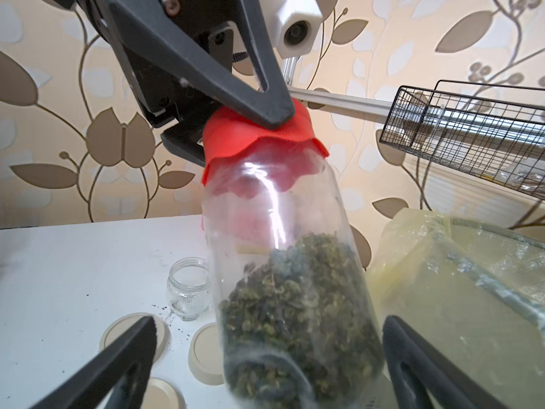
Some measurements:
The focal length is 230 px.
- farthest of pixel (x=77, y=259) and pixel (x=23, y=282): Pixel (x=77, y=259).
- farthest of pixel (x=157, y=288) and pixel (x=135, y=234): Pixel (x=135, y=234).
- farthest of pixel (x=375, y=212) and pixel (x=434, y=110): Pixel (x=375, y=212).
